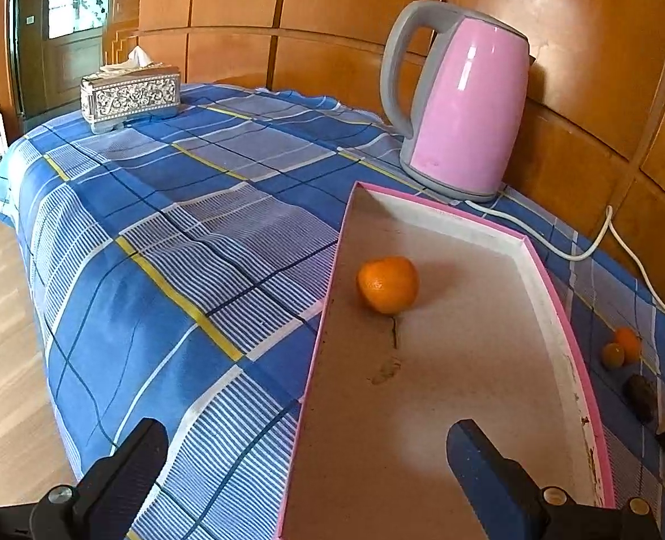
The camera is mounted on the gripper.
depth check: the pink kettle at column 462, row 107 vs the pink tray at column 468, row 378, which is farther -> the pink kettle
Let me know the depth of the spot at pixel column 222, row 135. I need it in cm. -> 47.5cm
Let me know the depth of the spot at pixel column 191, row 303. I need it in cm. -> 21.0cm
What is the depth value of the spot at pixel column 431, row 402? I need it in cm. -> 18.6cm
